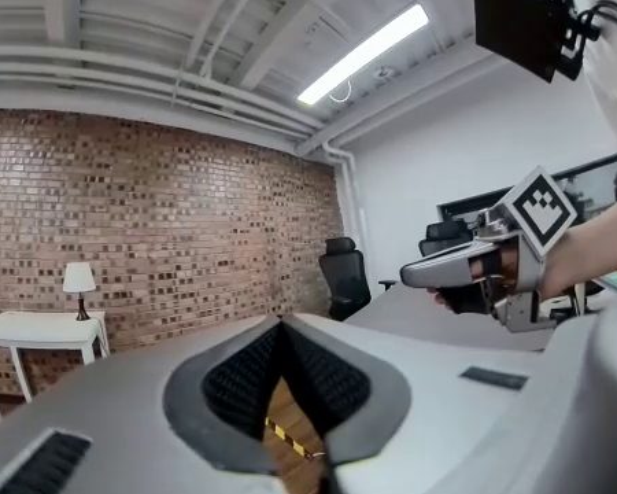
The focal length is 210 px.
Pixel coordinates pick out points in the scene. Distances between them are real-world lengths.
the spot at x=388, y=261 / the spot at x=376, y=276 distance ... 0.27 meters
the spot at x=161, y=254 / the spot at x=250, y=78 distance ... 1.69 meters
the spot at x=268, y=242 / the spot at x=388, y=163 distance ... 1.83 meters
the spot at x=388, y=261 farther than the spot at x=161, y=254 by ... 1.33 meters
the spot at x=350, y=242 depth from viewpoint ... 2.12 meters
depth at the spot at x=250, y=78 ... 1.38 meters
